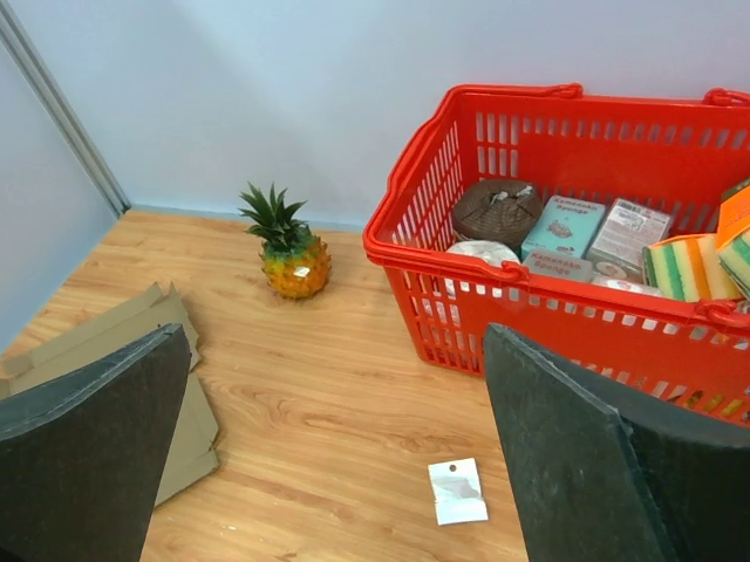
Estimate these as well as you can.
Scanning this image left to right, as in English, would you reach the red basket at [660, 152] before or after the centre? after
Is a leftward sweep from the image centre the one that risks meeting the red basket at [660, 152]? no
If the small white tag at [459, 504] slid into the pineapple, which way would the pineapple get knocked from the camera's view, left or right? left
Which image half, right or left, should the arm drop a lid in so it shares a side with the part of the box at [152, 309]? left
Would a right-to-left scan of this photo reach the small white tag at [459, 504] before the pineapple? yes
